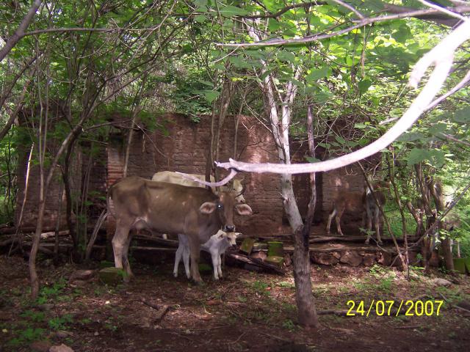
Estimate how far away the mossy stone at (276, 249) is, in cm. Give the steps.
Edge pixels: (267, 249), (283, 249)
Physical size ≈ 30.6 cm
Size in pixels = 283 - 267 = 16 px
Focal length ≈ 420 px
Distance from the camera = focal length × physical size / size in pixels = 420 × 30.6 / 16 = 803.2 cm
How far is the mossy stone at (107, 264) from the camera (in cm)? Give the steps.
Edge pixels: (99, 264), (114, 263)
Physical size ≈ 25.8 cm
Size in pixels = √((114 - 99)² + (264 - 263)²) = 15 px
Distance from the camera = focal length × physical size / size in pixels = 420 × 25.8 / 15 = 722.4 cm
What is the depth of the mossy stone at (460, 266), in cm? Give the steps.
Edge pixels: (461, 257), (461, 273)
Physical size ≈ 33.5 cm
Size in pixels = 273 - 257 = 16 px
Distance from the camera = focal length × physical size / size in pixels = 420 × 33.5 / 16 = 879.4 cm
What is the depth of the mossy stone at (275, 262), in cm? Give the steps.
Edge pixels: (265, 258), (284, 265)
Physical size ≈ 38.2 cm
Size in pixels = √((284 - 265)² + (265 - 258)²) = 20 px
Distance from the camera = focal length × physical size / size in pixels = 420 × 38.2 / 20 = 802.2 cm
